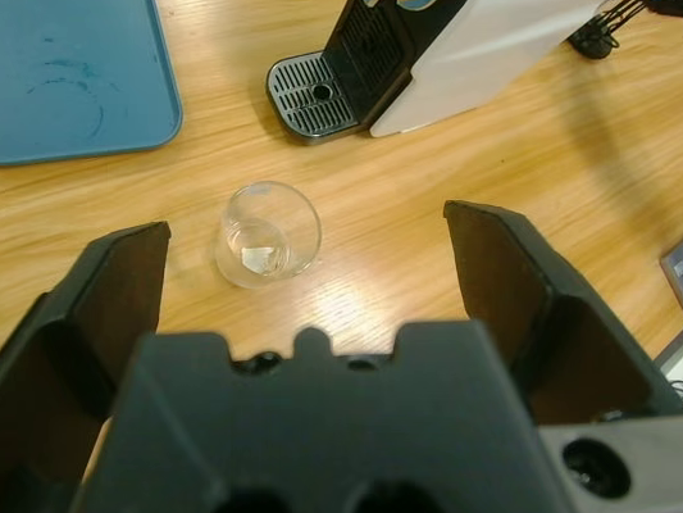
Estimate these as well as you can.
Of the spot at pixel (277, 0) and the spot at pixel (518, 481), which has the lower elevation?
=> the spot at pixel (277, 0)
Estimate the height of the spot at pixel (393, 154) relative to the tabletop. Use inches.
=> 0.0 inches
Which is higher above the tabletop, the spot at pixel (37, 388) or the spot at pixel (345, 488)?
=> the spot at pixel (345, 488)
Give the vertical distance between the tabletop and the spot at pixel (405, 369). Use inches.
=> 11.2 inches
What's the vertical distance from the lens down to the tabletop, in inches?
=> 13.0 inches
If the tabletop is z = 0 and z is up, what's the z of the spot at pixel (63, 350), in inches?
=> 9.5 inches
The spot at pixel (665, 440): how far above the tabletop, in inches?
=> 11.7 inches
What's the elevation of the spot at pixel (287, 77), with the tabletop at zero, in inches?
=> 1.0 inches
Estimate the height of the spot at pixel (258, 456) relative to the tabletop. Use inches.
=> 11.2 inches
